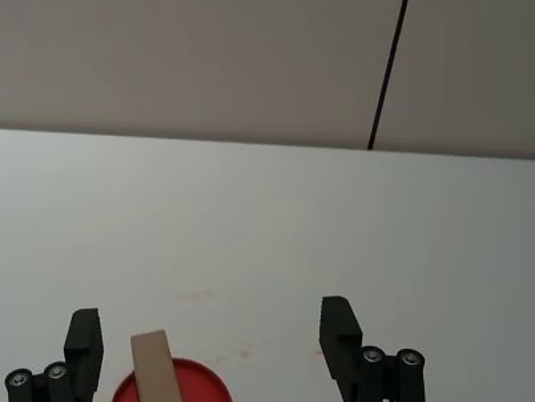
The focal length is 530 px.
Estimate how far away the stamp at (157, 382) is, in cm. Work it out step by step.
True size: about 1.9 cm
Endpoints: (137, 387), (178, 379)
Apparent size = sqrt((178 - 137)^2 + (387 - 379)^2) = 42 px
Depth = focal length * true size / apparent size = 530 * 1.9 / 42 = 24.0 cm
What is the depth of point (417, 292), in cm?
34.7
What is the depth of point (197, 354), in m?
0.303
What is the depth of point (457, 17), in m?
0.410
